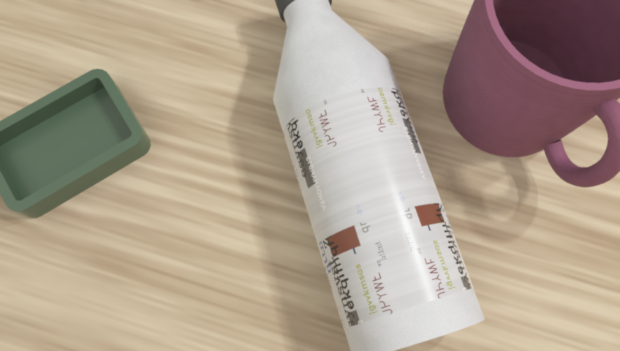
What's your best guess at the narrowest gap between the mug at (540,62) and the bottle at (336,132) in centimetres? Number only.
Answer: 3
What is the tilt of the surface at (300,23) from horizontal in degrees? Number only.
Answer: 38
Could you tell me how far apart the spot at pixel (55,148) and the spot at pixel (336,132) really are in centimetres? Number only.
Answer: 17
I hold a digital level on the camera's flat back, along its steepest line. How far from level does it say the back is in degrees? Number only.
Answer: 15
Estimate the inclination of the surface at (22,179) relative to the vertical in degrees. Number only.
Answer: 90
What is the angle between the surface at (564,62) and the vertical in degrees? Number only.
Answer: 4
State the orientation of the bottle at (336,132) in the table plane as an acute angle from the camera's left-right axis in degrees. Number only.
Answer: 73
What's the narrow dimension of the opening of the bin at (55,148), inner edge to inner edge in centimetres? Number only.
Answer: 4
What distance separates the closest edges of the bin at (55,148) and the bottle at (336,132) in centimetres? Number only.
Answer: 7
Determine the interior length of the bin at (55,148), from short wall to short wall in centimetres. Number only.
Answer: 7
